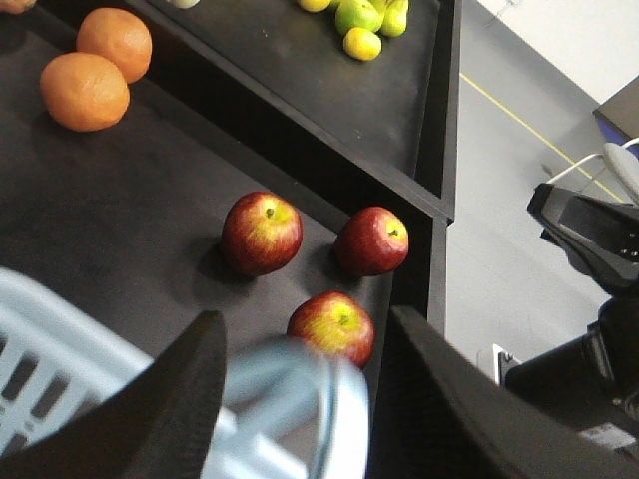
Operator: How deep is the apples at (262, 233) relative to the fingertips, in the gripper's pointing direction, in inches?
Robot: 12.2 in
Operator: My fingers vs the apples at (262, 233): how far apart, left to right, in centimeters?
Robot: 3.7 cm left
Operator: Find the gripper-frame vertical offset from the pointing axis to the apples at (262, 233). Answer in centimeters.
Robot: 10.3 cm down
